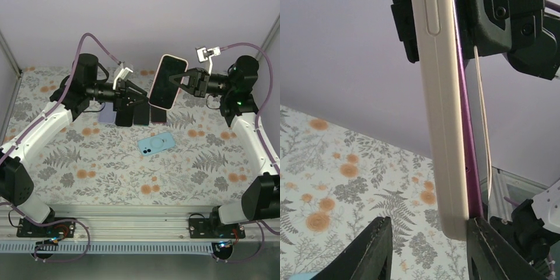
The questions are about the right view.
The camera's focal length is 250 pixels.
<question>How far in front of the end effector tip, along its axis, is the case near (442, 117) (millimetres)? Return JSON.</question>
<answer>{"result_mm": 7}</answer>
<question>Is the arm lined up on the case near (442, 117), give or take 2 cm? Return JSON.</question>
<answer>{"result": false}</answer>
